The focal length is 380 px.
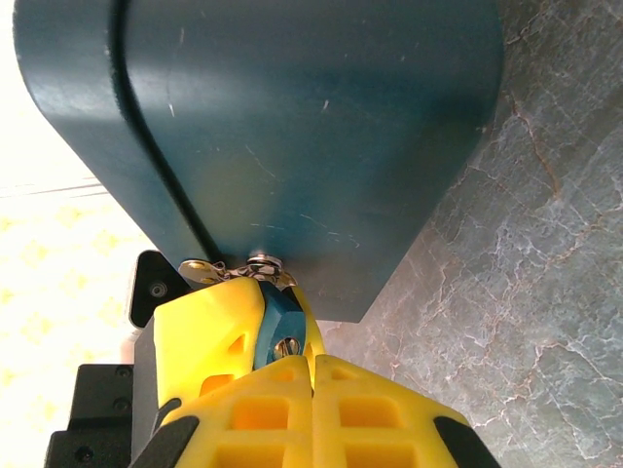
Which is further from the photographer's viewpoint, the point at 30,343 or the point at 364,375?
the point at 30,343

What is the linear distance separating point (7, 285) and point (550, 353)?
2.790 ft

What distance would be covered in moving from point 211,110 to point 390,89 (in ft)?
0.095

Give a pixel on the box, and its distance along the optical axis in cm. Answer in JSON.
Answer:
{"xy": [292, 117], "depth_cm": 6.2}

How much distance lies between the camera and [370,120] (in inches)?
2.42

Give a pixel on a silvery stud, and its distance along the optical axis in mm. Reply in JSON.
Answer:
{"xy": [261, 260], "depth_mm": 114}

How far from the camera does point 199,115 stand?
6.3 centimetres

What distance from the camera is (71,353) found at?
67.1 centimetres

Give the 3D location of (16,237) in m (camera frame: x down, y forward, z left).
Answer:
(0.013, 0.721, 0.573)

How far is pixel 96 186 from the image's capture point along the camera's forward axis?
0.772 meters

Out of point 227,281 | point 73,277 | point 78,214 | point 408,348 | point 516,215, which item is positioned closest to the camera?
point 227,281

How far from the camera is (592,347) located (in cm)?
12.7

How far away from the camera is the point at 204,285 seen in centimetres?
13.2

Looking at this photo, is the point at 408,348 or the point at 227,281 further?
the point at 408,348

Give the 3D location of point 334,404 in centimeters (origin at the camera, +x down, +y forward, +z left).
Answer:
(3.1, 6.9, -0.3)

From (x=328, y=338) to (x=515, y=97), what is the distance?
31.5cm

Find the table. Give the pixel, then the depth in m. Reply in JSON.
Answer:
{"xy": [526, 292], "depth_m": 0.149}

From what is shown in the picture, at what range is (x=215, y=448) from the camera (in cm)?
5.8

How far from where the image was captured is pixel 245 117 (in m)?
0.063

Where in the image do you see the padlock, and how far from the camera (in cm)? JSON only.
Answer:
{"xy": [273, 314], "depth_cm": 10.7}

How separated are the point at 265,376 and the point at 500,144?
0.410 ft
